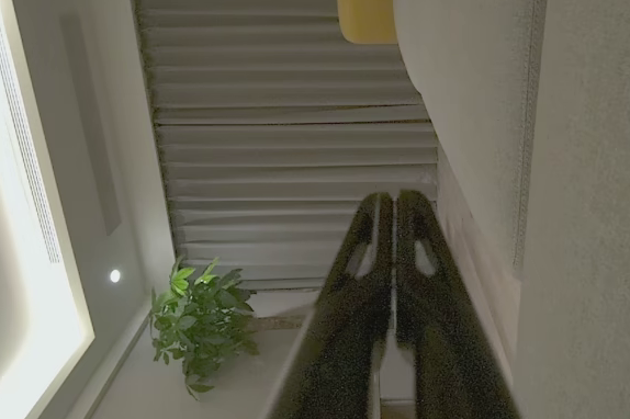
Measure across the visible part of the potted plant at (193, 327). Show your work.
Actual size ≈ 63.0 cm
Edge pixels: (151, 331), (252, 322)
Apparent size = √((252 − 151)² + (331 − 322)²) = 101 px
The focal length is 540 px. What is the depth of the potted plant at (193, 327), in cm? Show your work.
Distance from the camera = focal length × actual size / apparent size = 540 × 63.0 / 101 = 336.8 cm
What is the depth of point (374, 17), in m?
2.954
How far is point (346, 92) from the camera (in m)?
3.813
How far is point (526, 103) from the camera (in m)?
0.587
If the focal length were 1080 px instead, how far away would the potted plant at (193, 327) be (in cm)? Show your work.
Distance from the camera = focal length × actual size / apparent size = 1080 × 63.0 / 101 = 673.7 cm
